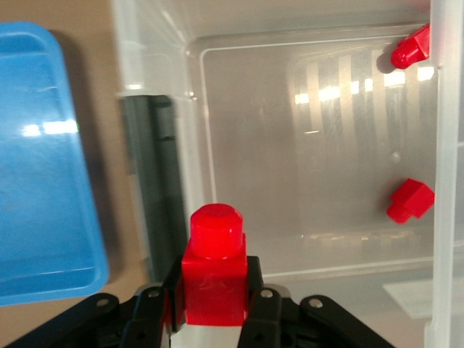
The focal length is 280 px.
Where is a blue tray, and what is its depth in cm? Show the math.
Location: (52, 250)
Endpoints: (54, 38), (54, 299)
Apparent size = 299 - 38 = 261 px
Actual size ~ 31.9 cm
Distance from the camera = focal length * actual size / apparent size = 280 * 31.9 / 261 = 34.2 cm
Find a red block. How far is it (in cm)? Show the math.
Location: (214, 264)
Endpoints: (214, 204), (214, 325)
Apparent size = 325 - 204 = 121 px
Actual size ~ 5.9 cm
Distance from the camera = focal length * actual size / apparent size = 280 * 5.9 / 121 = 13.7 cm
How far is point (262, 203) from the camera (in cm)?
37.9
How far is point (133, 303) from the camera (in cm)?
11.9
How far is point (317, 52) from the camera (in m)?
0.342
